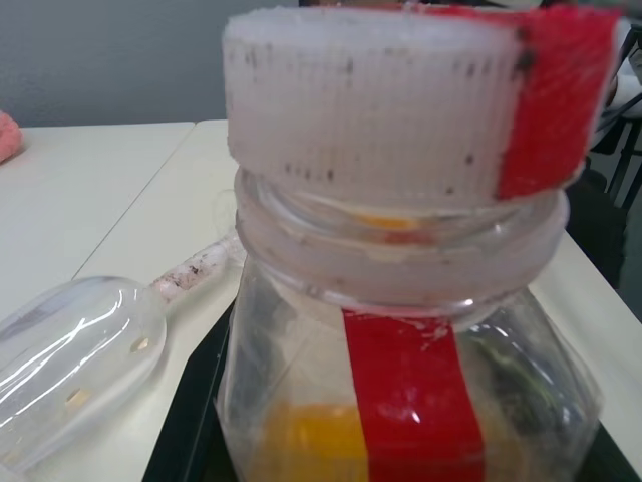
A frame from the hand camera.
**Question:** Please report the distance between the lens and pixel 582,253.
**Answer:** Pixel 582,253 sits about 29.2 cm away.

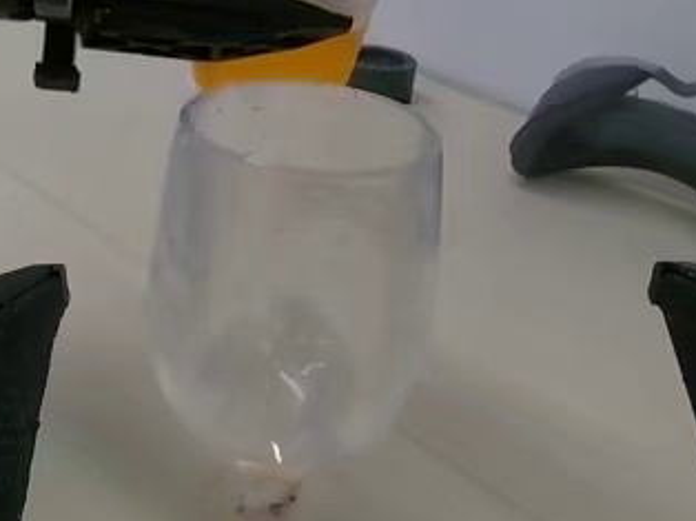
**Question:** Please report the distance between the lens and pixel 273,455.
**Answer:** Pixel 273,455 sits about 19.9 cm away.

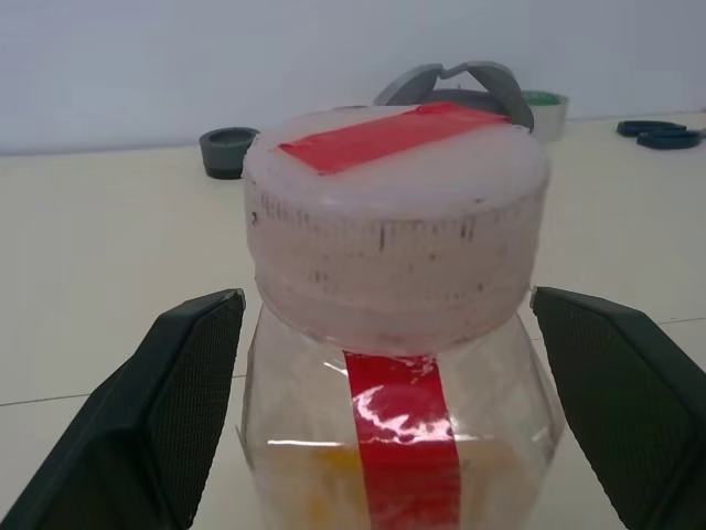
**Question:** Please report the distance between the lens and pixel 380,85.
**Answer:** Pixel 380,85 sits about 50.9 cm away.

